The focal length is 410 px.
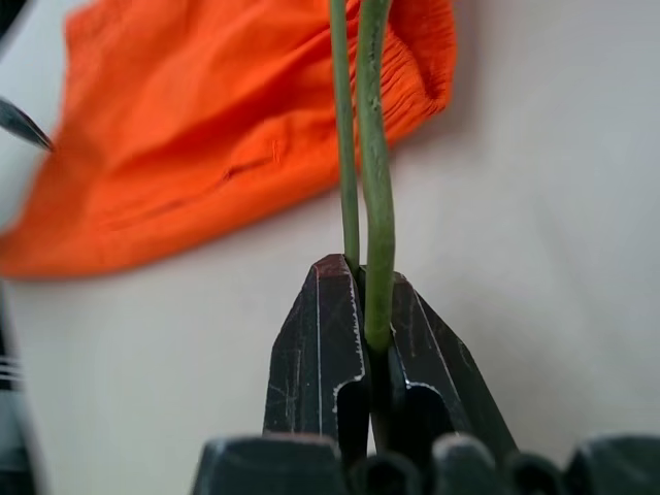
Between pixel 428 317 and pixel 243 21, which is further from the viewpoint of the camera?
pixel 243 21

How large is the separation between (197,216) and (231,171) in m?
0.029

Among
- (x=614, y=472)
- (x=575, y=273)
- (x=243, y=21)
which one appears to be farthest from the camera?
(x=243, y=21)

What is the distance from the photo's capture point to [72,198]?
27.3cm

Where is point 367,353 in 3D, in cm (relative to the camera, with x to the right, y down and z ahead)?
(0.7, 1.7, 6.2)

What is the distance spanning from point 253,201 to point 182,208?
1.98 inches

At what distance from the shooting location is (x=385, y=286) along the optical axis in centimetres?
6.4

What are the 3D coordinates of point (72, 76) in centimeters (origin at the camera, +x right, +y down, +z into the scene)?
(-18.5, -12.4, 29.6)

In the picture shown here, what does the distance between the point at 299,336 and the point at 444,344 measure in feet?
0.076

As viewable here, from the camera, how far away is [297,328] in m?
0.067

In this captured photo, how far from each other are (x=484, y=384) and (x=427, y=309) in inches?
0.58

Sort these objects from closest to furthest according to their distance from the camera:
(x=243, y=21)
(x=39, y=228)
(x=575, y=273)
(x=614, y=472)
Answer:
(x=614, y=472), (x=575, y=273), (x=243, y=21), (x=39, y=228)

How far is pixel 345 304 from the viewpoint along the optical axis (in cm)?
6.9

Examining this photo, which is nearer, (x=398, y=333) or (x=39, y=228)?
(x=398, y=333)

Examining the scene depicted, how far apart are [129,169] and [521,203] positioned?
0.726ft

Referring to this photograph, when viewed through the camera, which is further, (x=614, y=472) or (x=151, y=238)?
(x=151, y=238)

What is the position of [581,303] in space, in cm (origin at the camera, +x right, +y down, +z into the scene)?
(8.0, 1.8, 12.6)

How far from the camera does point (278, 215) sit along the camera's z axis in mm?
189

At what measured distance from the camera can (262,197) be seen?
18.4 cm

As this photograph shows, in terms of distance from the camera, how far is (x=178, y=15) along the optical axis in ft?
0.852

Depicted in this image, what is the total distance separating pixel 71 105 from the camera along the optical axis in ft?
0.952

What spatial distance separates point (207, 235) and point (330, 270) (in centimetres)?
14.2

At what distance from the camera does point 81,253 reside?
253 millimetres
